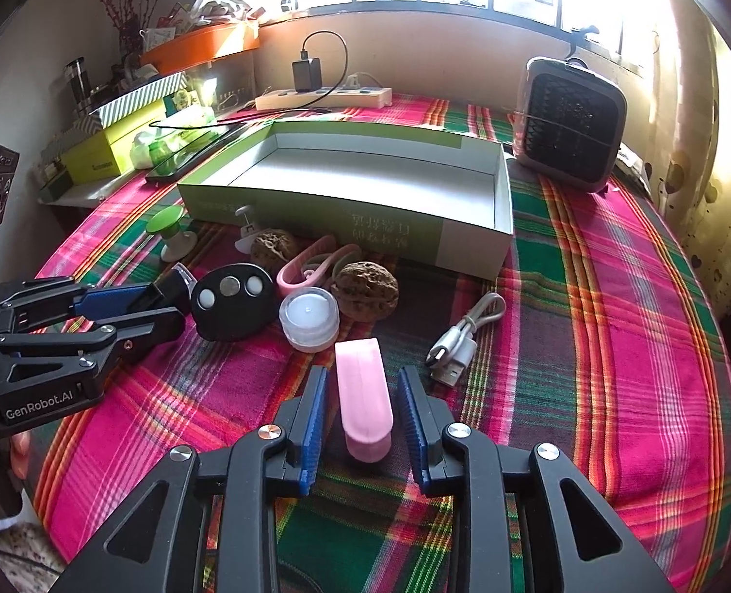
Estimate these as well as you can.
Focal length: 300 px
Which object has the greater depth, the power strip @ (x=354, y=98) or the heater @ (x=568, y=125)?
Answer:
the power strip
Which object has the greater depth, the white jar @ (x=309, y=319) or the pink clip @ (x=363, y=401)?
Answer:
the white jar
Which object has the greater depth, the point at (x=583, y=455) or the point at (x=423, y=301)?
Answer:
the point at (x=423, y=301)
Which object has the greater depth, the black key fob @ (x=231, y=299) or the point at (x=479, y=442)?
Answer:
the black key fob @ (x=231, y=299)
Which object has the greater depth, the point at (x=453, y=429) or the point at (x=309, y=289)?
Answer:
the point at (x=309, y=289)
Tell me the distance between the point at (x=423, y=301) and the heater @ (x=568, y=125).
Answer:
24cm
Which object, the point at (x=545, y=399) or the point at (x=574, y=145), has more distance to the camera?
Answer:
the point at (x=574, y=145)
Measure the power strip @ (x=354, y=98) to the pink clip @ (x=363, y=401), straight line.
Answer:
48cm
